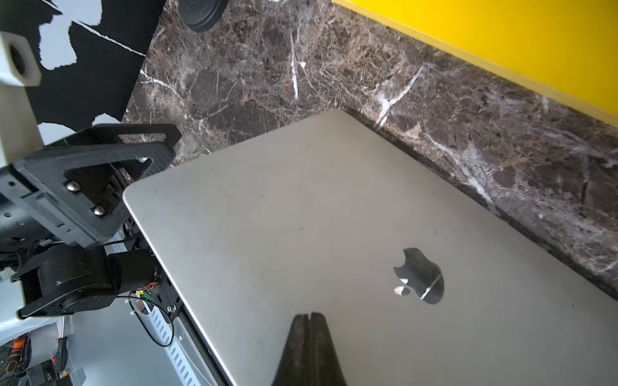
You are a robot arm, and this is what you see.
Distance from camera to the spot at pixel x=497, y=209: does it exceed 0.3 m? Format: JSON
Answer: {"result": false}
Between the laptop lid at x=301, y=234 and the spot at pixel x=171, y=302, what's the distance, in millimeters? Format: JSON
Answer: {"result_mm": 368}
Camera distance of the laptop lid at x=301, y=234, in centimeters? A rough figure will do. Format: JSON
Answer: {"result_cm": 13}
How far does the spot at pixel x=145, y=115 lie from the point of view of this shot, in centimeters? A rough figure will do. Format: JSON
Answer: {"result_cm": 43}
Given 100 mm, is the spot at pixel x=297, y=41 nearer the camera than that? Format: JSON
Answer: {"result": false}
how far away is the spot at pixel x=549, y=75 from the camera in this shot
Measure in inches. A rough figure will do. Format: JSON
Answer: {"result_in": 7}
